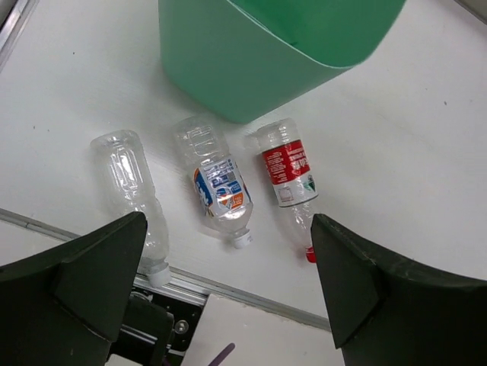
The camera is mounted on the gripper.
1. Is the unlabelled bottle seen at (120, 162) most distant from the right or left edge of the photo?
Right
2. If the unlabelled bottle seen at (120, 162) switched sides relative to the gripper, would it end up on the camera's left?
No
